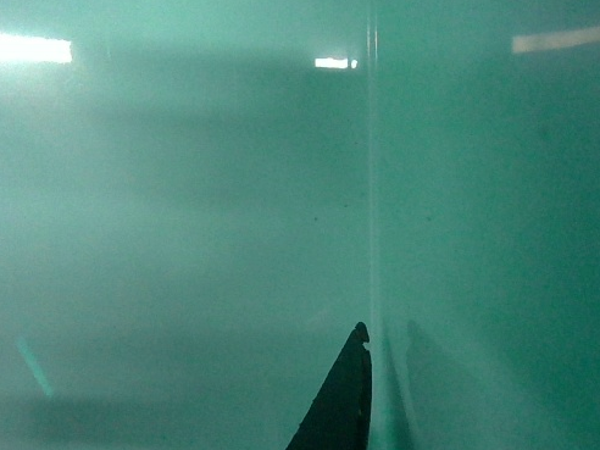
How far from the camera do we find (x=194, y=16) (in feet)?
0.35

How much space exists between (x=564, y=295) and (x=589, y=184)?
0.01m

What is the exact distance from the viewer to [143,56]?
109 millimetres

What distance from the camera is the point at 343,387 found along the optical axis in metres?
0.08

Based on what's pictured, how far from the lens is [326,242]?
117mm

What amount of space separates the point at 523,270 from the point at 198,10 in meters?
0.09

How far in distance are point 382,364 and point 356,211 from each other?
40 mm

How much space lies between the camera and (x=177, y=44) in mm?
108

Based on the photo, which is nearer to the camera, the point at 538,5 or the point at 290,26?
the point at 538,5

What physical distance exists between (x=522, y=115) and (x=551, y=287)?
0.83 inches

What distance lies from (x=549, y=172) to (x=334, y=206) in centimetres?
6.6

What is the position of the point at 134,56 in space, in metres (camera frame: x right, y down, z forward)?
(-0.036, -0.036, 0.109)

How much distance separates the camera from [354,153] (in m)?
0.11

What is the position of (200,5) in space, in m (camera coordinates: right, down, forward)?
(-0.021, -0.047, 0.106)

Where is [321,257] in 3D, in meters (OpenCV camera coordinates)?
(0.005, 0.008, 0.118)

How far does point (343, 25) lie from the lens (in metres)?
0.11

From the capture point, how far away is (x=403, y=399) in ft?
0.35

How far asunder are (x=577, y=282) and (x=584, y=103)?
2.0 cm

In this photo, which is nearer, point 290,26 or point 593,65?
point 593,65

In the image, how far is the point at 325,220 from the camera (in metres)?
0.12
